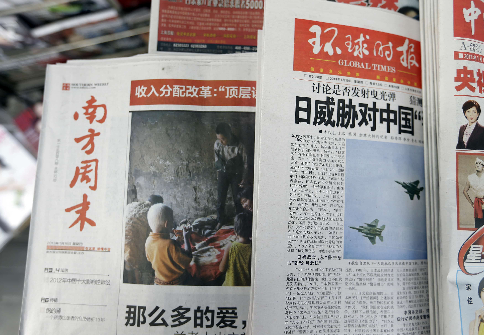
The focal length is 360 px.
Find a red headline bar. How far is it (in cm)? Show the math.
Position in the image: (192, 92)
Opposite edges: (130, 92), (254, 93)
Span in pixels = sqrt((254 - 130)^2 + (93 - 92)^2) = 124 px
True span ≈ 15.0 cm
Depth = focal length * true span / span in pixels = 360 * 15.0 / 124 = 43.5 cm
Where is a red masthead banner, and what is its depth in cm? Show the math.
Position in the image: (356, 53)
Opposite edges: (294, 42), (419, 65)
Span in pixels = sqrt((419 - 294)^2 + (65 - 42)^2) = 127 px
True span ≈ 14.7 cm
Depth = focal length * true span / span in pixels = 360 * 14.7 / 127 = 41.7 cm
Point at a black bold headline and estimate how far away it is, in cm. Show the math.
Position in the image: (355, 114)
Opposite edges: (296, 109), (420, 119)
Span in pixels = sqrt((420 - 296)^2 + (119 - 109)^2) = 124 px
True span ≈ 14.2 cm
Depth = focal length * true span / span in pixels = 360 * 14.2 / 124 = 41.2 cm
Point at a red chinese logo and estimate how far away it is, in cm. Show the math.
Position in the image: (87, 165)
Opposite edges: (80, 230), (93, 97)
Span in pixels = sqrt((93 - 80)^2 + (230 - 97)^2) = 134 px
True span ≈ 16.2 cm
Depth = focal length * true span / span in pixels = 360 * 16.2 / 134 = 43.5 cm
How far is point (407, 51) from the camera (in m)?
0.427
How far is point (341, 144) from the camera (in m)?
0.401
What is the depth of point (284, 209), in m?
0.381
